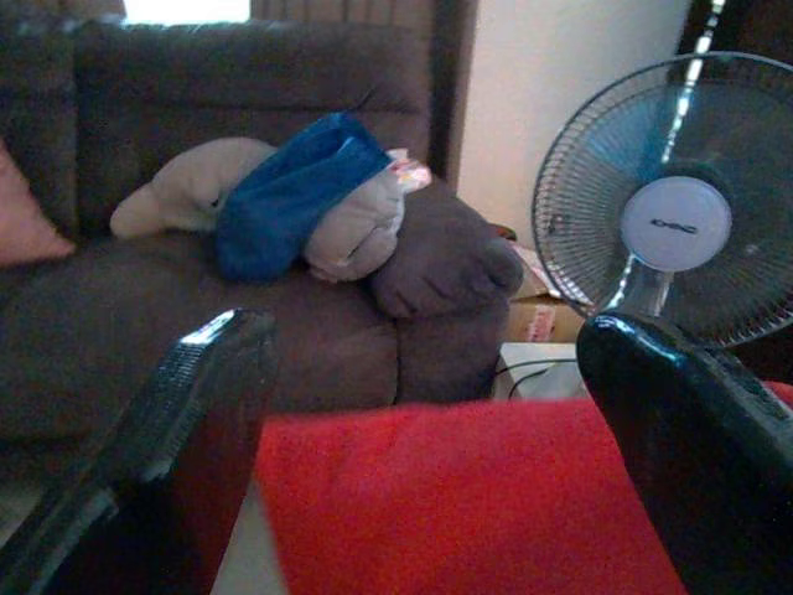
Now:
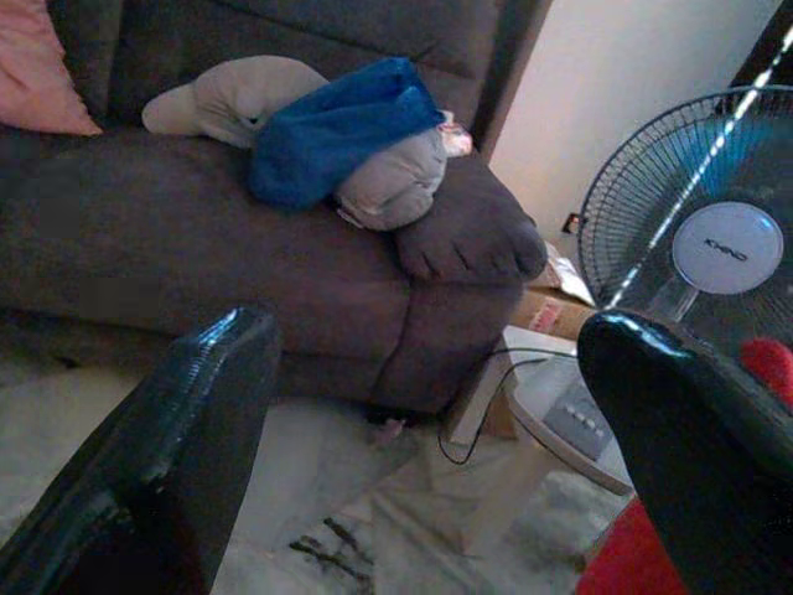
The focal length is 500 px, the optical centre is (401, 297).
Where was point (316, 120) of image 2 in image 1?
[267, 191]
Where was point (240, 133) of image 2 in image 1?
[204, 218]
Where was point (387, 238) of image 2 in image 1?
[362, 286]
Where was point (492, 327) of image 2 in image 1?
[487, 349]
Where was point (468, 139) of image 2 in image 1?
[426, 170]
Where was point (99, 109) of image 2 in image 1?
[70, 227]
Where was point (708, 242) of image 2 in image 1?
[654, 222]
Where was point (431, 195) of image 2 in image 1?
[395, 234]
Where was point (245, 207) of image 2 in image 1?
[218, 289]
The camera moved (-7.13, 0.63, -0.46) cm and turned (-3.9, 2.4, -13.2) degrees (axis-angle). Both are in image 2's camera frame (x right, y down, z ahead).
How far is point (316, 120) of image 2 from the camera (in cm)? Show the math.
Same point in image 1: (267, 191)
Lens distortion: small
With the camera's turn undone = (267, 191) rotated by (3.9, -2.4, 13.2) degrees = (274, 122)
Parallax in x = 274 − 316 = -42 px
Pixels from centre = 274 − 401 = -127 px
Depth = (focal length × move right − pixels from centre × move ahead) / parallax = (500 × (-7.13) − (-127) × (-0.46)) / (-42) = (-3565 − 58.42) / (-42) = -3623.42 / (-42) = 86.3 cm
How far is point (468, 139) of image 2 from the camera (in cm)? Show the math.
Same point in image 1: (426, 170)
Lens distortion: small
With the camera's turn undone = (426, 170) rotated by (3.9, -2.4, 13.2) degrees = (438, 141)
Parallax in x = 438 − 468 = -30 px
Pixels from centre = 438 − 401 = 37 px
Depth = (focal length × move right − pixels from centre × move ahead) / parallax = (500 × (-7.13) − 37 × (-0.46)) / (-30) = (-3565 − (-17.02)) / (-30) = -3547.98 / (-30) = 118.3 cm
